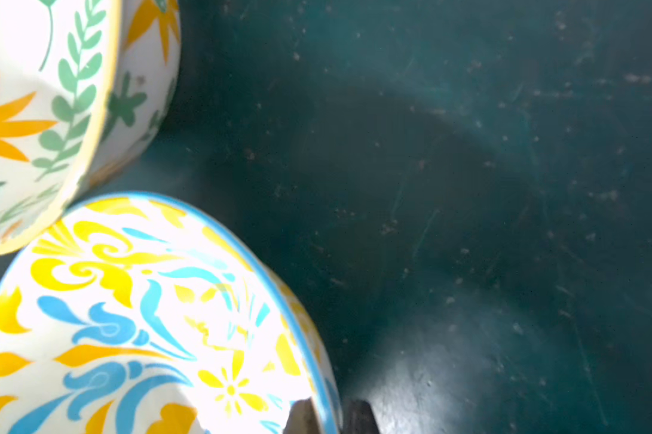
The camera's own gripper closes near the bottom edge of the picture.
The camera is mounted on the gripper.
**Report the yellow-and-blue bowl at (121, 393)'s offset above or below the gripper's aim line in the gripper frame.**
0.025 m down

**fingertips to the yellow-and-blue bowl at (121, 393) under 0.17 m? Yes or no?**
yes

